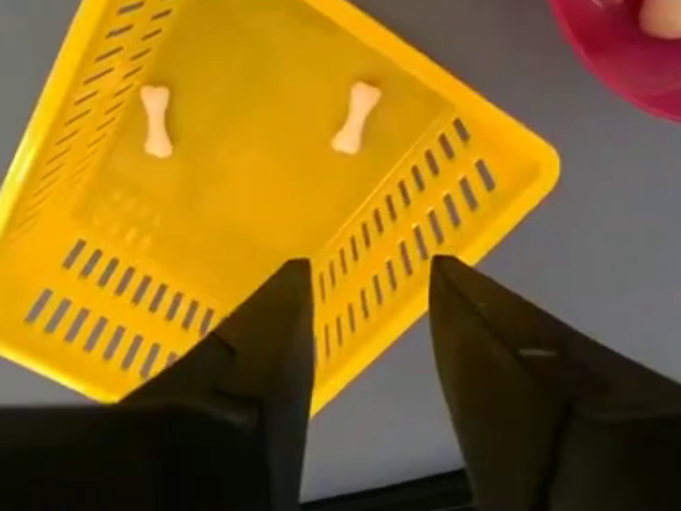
Would the yellow tray @ <65, 124> have to move leftward in the picture to reach its centre?
=> No.
Suppose a toy car drives from the yellow tray @ <65, 124> straight to the photo's right side. Does it have to cross the middle of the photo?
=> Yes.
